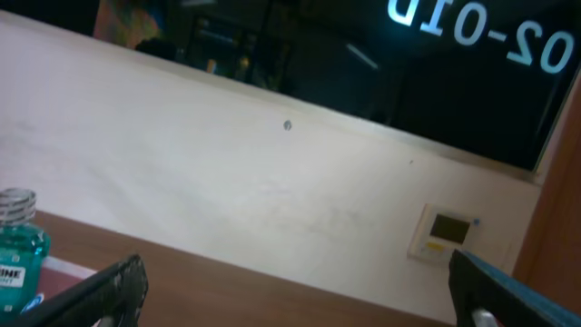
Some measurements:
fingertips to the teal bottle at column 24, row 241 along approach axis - 18.7 centimeters
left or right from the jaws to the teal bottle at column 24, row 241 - left
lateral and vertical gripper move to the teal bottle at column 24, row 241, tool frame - left by 29.6 centimeters, down by 14.5 centimeters
